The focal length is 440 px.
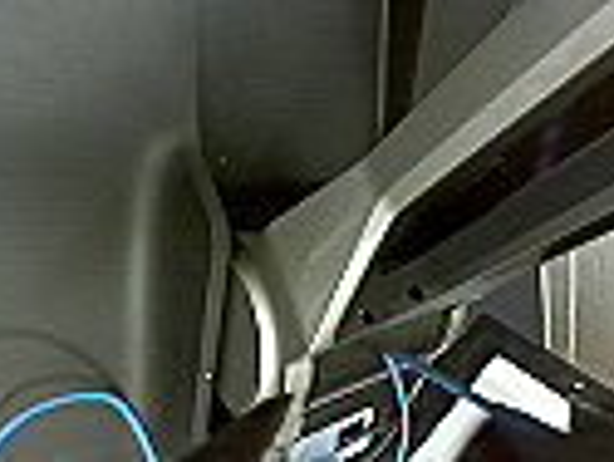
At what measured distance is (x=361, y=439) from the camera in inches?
18.07

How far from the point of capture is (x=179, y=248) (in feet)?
0.86

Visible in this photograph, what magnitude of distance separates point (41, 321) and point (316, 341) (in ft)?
0.49

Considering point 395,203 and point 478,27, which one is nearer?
point 395,203

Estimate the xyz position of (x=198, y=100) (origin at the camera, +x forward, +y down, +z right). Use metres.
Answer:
(0.296, -0.085, -0.070)

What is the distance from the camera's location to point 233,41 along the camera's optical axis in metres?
0.30

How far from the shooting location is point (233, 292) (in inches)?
10.49

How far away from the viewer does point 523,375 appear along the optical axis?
899mm

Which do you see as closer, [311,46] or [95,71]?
[95,71]

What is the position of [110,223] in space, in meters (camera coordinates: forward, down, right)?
(0.255, -0.004, -0.109)

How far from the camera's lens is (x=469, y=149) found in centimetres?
17.5

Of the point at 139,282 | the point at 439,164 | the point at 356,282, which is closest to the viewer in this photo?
the point at 439,164

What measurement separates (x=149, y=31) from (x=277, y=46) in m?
0.11

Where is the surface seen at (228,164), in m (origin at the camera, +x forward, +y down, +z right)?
(0.320, -0.047, -0.055)

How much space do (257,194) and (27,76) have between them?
0.16 meters

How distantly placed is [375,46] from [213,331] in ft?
0.88

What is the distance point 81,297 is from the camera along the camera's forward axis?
0.839ft

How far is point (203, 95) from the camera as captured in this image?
0.976ft

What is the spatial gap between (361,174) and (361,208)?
0.055 ft

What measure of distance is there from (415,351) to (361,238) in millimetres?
146

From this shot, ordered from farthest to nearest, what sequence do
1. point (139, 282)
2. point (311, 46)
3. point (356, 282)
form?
1. point (311, 46)
2. point (139, 282)
3. point (356, 282)

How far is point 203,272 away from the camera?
0.26 meters
